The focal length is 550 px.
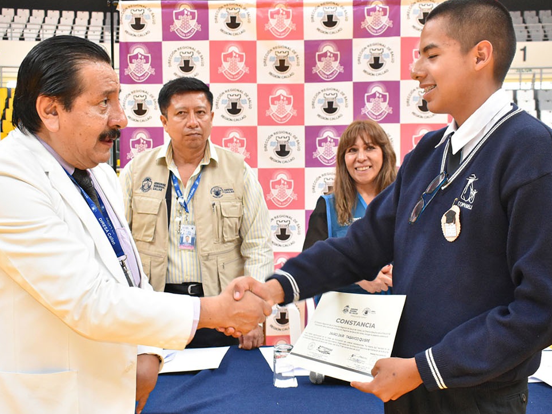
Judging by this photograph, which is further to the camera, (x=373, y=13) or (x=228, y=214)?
(x=373, y=13)

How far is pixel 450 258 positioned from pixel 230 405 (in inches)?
37.0

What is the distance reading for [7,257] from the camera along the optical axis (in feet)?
4.05

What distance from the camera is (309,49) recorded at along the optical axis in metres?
4.14

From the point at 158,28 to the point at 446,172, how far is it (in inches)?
131

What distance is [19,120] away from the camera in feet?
4.65

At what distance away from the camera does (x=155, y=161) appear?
3061 millimetres

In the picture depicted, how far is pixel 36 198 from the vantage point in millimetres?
1267

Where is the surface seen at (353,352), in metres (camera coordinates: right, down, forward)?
(0.19, 0.36, 1.36)

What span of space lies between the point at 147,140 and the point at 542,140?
3394mm

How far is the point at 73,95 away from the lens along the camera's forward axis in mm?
1393

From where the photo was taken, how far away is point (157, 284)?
2832 mm

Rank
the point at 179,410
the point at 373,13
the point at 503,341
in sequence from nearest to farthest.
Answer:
the point at 503,341, the point at 179,410, the point at 373,13

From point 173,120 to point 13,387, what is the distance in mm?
1998

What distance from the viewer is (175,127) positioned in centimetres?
300

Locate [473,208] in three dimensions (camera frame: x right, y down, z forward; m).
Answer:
(0.42, 0.00, 1.18)

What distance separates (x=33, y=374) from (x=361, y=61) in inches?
136

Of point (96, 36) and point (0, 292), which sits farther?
point (96, 36)

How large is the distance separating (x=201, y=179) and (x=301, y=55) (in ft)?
5.28

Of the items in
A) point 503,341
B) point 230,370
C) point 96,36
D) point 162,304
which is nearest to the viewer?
point 503,341

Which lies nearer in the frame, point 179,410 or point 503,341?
point 503,341

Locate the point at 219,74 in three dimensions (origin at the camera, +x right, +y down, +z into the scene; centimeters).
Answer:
(-43, -99, 414)

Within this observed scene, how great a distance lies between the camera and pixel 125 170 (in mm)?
3098
